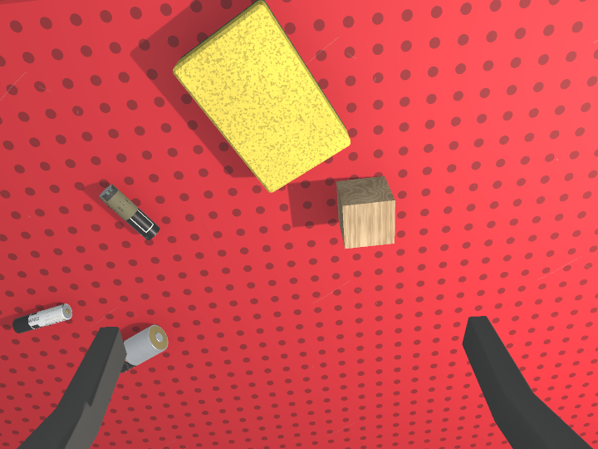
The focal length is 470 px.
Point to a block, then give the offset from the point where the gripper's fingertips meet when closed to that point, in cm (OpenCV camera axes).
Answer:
[365,212], offset (5.0, -4.2, 20.0)

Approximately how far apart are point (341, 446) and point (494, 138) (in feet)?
1.319

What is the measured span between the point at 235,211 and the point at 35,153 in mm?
152

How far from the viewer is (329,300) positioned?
17.19 inches

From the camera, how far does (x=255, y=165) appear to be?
1.078 feet

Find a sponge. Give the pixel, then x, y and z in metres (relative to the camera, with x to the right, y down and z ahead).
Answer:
(262, 97), at (-0.023, -0.082, 0.303)

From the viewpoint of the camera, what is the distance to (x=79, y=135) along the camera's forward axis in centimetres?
33.9

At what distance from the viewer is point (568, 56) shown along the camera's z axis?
0.326 meters

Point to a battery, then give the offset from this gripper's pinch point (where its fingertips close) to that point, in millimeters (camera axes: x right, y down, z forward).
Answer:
(129, 212), offset (-129, -43, 219)

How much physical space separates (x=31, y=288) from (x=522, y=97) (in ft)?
1.408

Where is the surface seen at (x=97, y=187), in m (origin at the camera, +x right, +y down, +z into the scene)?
(-0.155, -0.029, 0.362)

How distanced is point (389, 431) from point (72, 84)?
486 millimetres

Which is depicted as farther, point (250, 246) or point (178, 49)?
point (250, 246)

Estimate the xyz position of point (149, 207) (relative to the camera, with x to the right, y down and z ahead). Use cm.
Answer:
(-11.9, -1.4, 37.4)

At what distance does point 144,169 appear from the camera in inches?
14.01

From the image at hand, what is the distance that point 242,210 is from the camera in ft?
1.246

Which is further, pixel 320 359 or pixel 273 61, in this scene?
pixel 320 359

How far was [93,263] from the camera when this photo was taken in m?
0.401

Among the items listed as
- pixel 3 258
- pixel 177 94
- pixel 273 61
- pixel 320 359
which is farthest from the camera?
pixel 320 359

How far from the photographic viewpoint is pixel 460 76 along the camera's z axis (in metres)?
0.329
